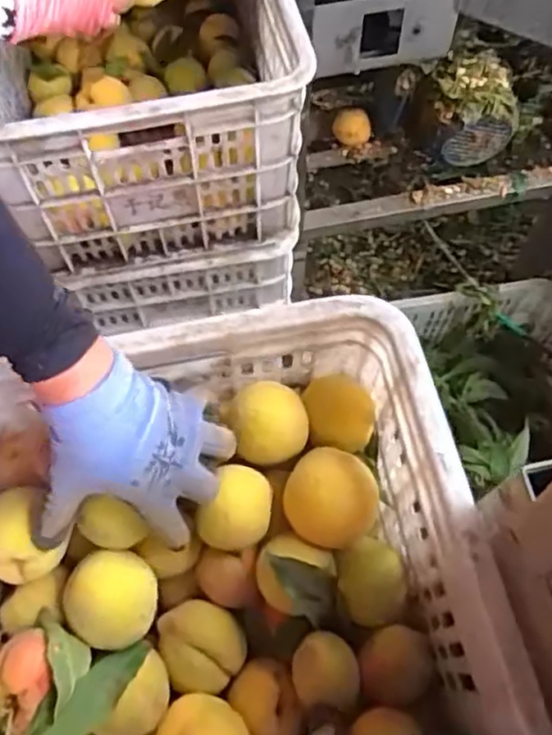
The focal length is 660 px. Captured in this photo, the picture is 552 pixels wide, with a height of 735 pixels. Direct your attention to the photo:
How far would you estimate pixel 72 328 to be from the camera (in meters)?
0.40

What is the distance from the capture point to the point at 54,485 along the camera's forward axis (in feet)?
1.46

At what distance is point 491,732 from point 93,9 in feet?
2.11

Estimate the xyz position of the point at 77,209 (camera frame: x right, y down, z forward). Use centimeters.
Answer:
(-21.6, -17.3, 68.7)

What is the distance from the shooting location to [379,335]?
499 mm

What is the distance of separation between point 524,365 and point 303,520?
1.03 meters

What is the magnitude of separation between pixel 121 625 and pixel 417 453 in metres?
0.24

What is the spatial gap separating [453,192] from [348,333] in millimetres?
767

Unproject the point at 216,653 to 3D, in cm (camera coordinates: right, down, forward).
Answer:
(-4.6, 20.7, 53.4)

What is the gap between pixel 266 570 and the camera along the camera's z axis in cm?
52.0

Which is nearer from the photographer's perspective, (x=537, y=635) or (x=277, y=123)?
(x=537, y=635)

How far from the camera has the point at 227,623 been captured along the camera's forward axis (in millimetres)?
551

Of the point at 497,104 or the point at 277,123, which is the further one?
the point at 497,104

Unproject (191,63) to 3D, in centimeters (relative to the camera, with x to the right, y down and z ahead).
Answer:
(-12.0, -43.4, 87.6)

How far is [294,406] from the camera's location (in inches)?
20.97

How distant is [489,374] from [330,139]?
593 millimetres

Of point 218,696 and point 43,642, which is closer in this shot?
point 43,642

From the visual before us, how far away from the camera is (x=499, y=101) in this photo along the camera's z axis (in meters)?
1.06

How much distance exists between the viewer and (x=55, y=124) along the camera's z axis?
0.55 metres

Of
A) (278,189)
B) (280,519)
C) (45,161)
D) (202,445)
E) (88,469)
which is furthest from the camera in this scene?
(278,189)

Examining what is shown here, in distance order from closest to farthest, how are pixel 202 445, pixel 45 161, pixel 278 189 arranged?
pixel 202 445, pixel 45 161, pixel 278 189

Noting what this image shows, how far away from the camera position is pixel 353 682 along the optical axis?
0.52 meters

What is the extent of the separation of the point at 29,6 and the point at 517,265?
4.673 ft
